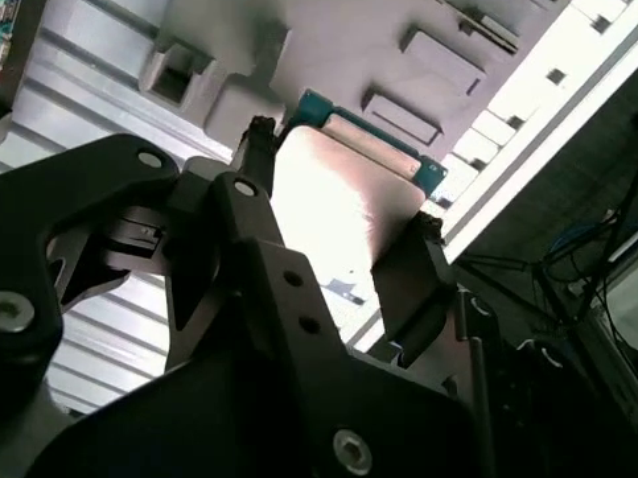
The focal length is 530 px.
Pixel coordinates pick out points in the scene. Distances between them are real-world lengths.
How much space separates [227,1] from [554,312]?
3.690 ft

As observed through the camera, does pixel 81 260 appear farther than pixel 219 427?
Yes

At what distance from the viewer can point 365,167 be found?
137 mm

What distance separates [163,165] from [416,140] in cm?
28.9

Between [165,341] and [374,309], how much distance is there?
20.4 centimetres

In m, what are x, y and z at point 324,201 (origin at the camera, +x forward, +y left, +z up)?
(0.142, -0.001, 0.010)

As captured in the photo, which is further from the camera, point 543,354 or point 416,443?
point 543,354

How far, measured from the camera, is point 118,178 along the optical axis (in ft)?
0.308

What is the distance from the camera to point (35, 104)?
0.375m

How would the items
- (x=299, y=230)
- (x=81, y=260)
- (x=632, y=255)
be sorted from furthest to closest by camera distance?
(x=632, y=255) > (x=299, y=230) > (x=81, y=260)

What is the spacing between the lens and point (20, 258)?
6.9 cm

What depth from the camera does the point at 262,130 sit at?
0.452 ft

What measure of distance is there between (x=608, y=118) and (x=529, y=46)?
107.0cm

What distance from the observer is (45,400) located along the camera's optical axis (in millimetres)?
64

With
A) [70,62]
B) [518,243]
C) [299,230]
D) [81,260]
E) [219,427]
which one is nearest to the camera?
[219,427]

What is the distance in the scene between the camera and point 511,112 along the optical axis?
37.8cm

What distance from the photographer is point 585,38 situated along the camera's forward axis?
0.349 meters

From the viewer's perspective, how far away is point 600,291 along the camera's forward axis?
1350mm

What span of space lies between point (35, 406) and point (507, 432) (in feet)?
0.217

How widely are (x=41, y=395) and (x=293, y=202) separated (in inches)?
3.45

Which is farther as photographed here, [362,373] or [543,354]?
[543,354]

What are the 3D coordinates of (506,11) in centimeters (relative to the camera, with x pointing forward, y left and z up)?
(33.3, -11.9, 14.4)

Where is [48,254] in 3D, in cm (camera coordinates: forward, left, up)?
(7.7, 4.1, -0.2)
